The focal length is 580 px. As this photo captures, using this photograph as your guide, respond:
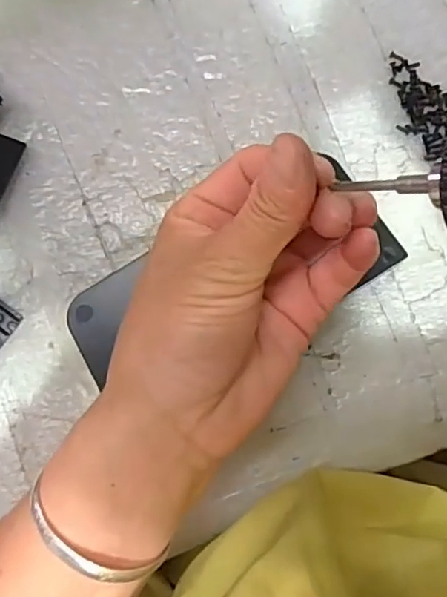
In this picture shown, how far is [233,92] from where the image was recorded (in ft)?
1.05

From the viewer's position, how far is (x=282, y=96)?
12.53 inches

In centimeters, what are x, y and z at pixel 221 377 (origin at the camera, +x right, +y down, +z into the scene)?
(-0.1, 2.6, 19.0)

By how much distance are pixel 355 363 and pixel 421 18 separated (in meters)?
0.19

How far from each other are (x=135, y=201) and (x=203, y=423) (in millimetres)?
158

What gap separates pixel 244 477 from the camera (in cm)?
30.1

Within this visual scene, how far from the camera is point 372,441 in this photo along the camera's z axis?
12.03 inches

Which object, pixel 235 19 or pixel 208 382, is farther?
pixel 235 19

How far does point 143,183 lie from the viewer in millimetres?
314

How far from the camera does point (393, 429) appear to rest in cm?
30.5

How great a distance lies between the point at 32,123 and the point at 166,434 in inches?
8.18

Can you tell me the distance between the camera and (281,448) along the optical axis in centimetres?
30.4

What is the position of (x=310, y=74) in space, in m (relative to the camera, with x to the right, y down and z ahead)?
(0.048, -0.125, 0.319)

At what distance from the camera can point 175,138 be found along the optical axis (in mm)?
317

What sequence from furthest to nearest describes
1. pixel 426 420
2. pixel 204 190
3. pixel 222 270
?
pixel 426 420
pixel 204 190
pixel 222 270

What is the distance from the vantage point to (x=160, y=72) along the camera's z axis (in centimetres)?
32.0

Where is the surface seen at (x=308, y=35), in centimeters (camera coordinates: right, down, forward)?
(4.7, -14.7, 32.0)

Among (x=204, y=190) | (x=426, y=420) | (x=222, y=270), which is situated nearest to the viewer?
(x=222, y=270)

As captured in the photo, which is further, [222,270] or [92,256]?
[92,256]

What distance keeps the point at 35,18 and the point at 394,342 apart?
0.885ft

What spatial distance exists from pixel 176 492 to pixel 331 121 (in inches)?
8.44

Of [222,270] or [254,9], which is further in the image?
[254,9]

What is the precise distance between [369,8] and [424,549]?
0.28 metres
